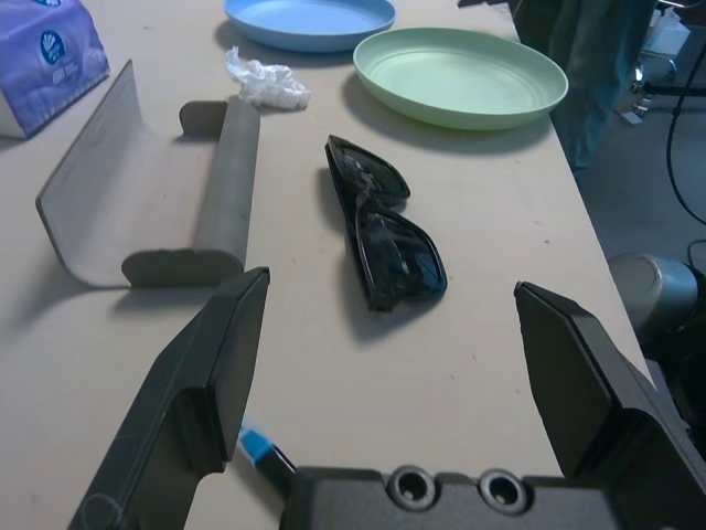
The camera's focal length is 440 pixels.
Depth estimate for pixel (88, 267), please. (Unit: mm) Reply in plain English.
Pixel (88, 267) lies at roughly 236 millimetres from the camera.
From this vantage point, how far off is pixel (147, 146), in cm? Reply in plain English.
The camera is separated from pixel (147, 146) by 32.2 centimetres.
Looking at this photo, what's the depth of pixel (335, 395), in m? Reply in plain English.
Relative to the camera, pixel (335, 395) sits at a depth of 0.200 metres.
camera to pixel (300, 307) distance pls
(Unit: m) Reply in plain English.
Pixel (300, 307) lies at roughly 0.233 metres from the camera.
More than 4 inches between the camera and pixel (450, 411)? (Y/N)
Y
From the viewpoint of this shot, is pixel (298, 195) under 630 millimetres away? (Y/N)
Y
